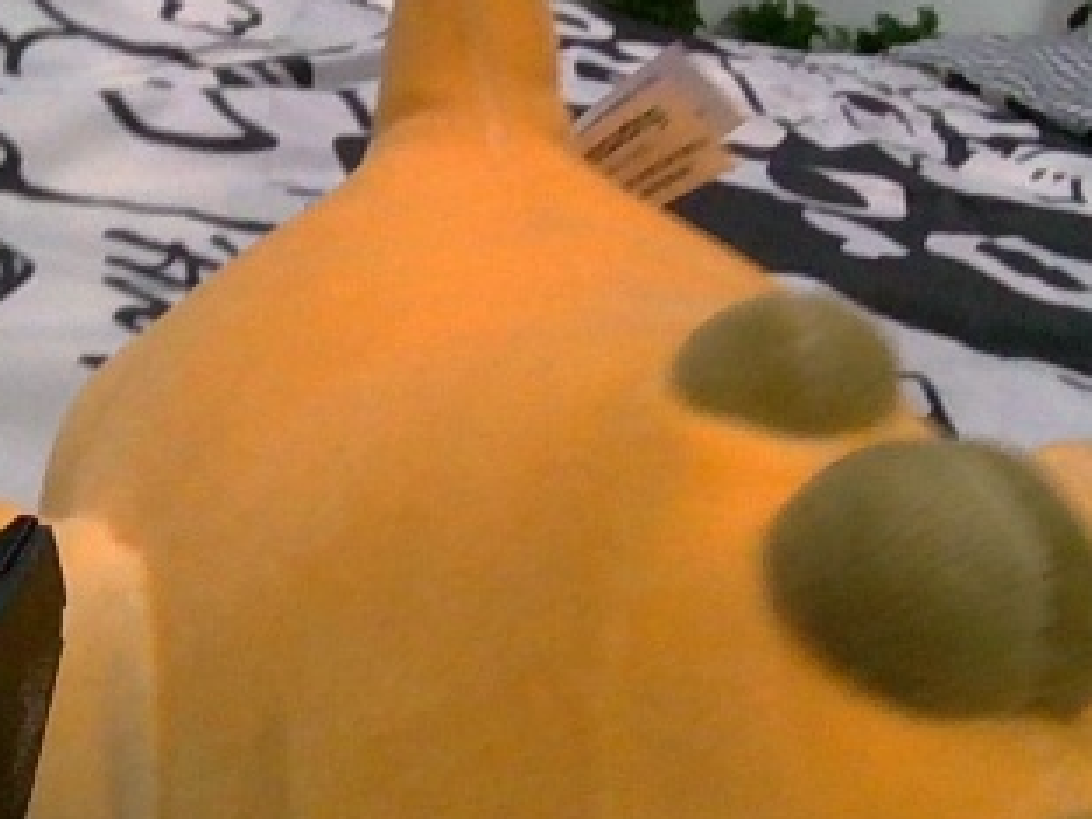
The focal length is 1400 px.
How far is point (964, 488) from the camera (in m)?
0.09
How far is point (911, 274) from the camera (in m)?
0.64
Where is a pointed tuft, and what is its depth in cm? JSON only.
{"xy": [474, 5], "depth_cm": 23.8}
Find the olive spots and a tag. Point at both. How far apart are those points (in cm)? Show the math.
Olive spots: pixel (946, 579), depth ≈ 8.3 cm
Tag: pixel (656, 120), depth ≈ 25.8 cm
Difference across the image ≈ 4.5 cm
Depth difference = 25.8 - 8.3 = 17.5 cm
Straight-line distance = sqrt(difference across the image^2 + depth difference^2) = sqrt(4.5^2 + 17.5^2) = 18.1 cm
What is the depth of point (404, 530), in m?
0.12
